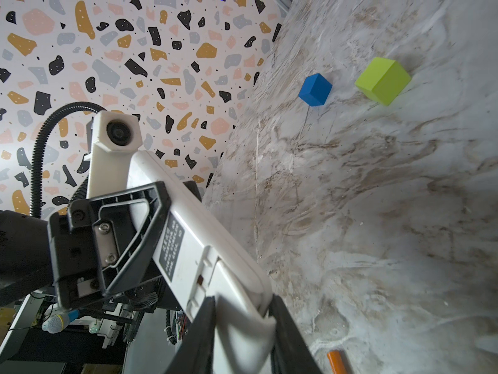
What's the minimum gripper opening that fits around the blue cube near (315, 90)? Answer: Roughly 3.9 centimeters.
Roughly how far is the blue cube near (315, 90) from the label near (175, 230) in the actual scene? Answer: Roughly 27.6 centimeters.
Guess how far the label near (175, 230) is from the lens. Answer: Roughly 11.7 centimeters.
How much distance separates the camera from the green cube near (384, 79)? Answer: Roughly 20.2 centimeters.
